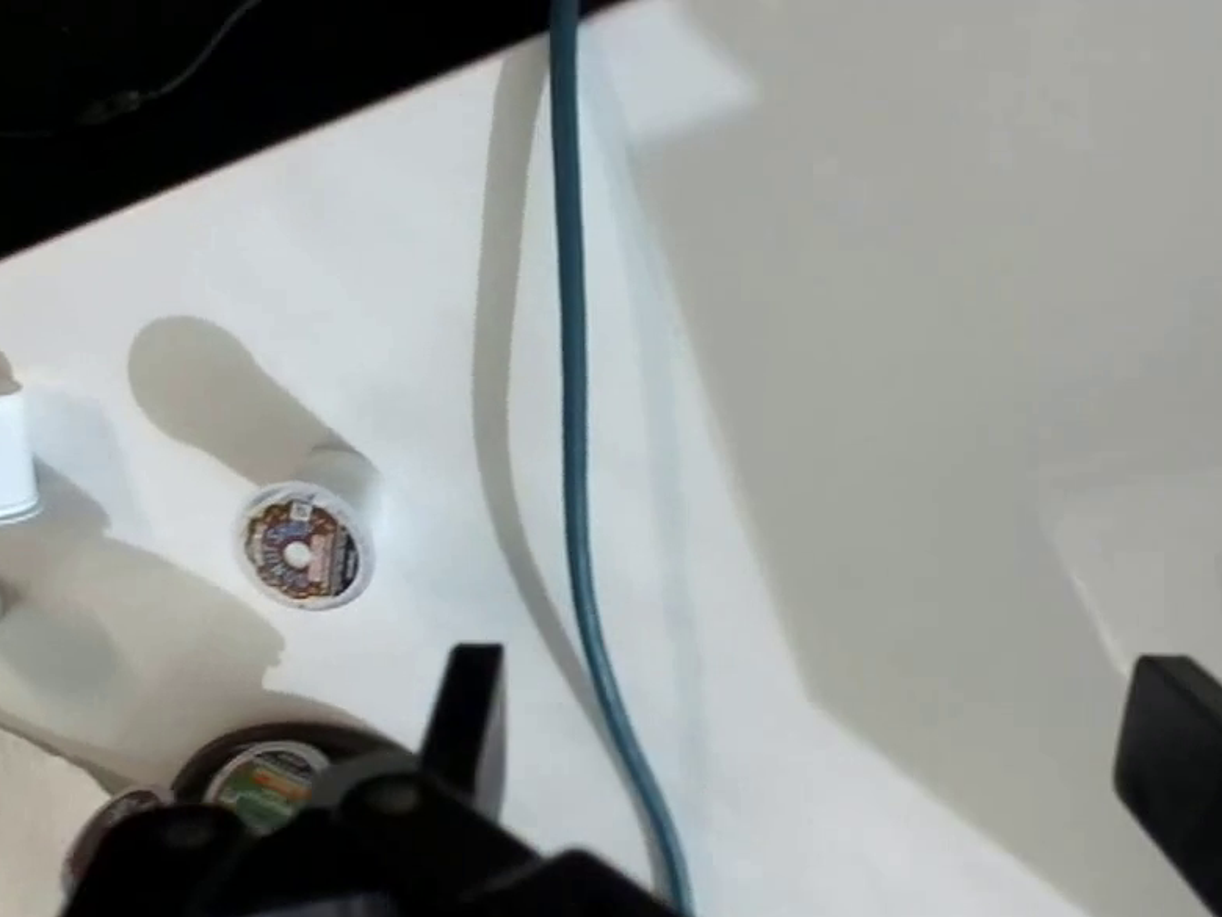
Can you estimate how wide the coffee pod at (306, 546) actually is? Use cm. 4.5 centimetres
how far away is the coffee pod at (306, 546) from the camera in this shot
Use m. 0.380 metres
